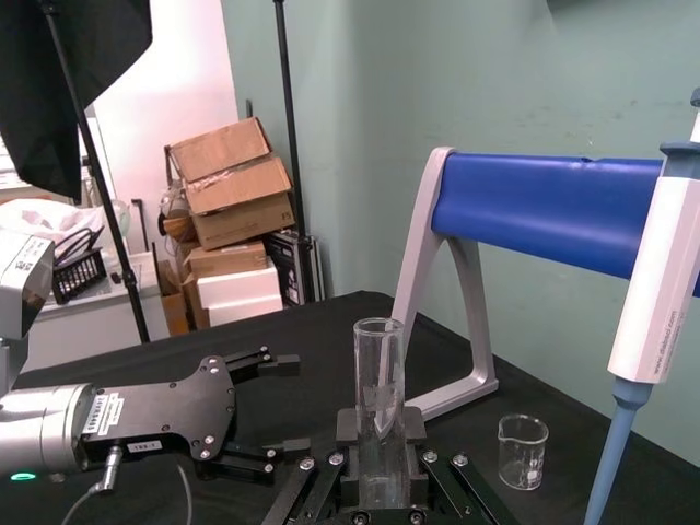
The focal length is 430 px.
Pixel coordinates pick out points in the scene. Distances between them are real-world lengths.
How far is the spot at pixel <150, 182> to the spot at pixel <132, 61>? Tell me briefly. Close to 151.2 centimeters.
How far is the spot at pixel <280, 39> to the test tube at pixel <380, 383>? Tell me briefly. Close to 105.2 centimeters.
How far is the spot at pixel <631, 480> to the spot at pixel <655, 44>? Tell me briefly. Close to 55.3 centimeters.
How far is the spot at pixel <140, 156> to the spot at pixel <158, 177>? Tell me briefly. Close to 13.9 centimeters.
